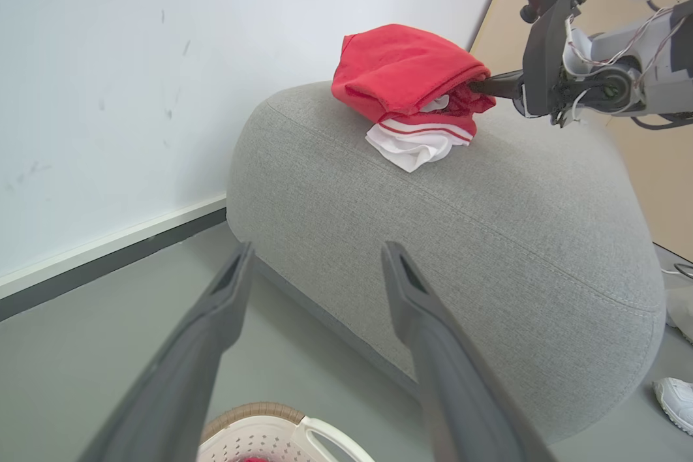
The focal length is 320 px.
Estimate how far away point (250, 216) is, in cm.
45.7
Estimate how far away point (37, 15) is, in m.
0.292
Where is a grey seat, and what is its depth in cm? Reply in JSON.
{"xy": [514, 218], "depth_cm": 30.9}
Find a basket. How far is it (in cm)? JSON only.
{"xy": [261, 430], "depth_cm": 30.6}
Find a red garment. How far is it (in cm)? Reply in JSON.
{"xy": [404, 68], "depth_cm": 32.2}
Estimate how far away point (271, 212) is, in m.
0.426
